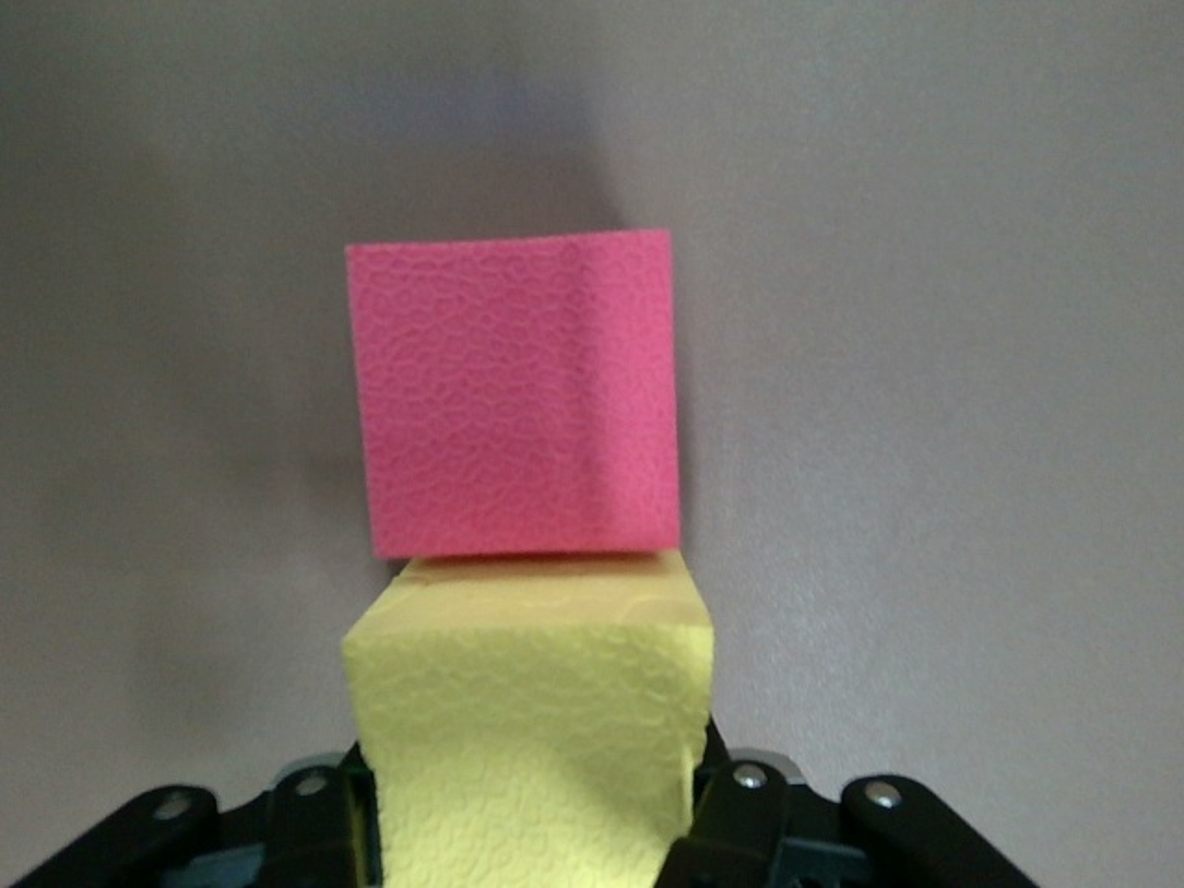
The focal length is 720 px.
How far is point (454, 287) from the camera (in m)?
0.130
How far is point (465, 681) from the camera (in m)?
0.114
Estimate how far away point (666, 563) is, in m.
0.143
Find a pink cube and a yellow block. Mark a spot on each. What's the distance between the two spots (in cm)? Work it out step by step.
Pink cube: pixel (515, 359), depth ≈ 13.1 cm
Yellow block: pixel (531, 692), depth ≈ 11.4 cm
Offset in the image plane ≈ 5.5 cm
Depth offset = 13.1 - 11.4 = 1.7 cm
Distance = √(offset in the image plane² + depth offset²) = √(5.5² + 1.7²) = 5.8 cm
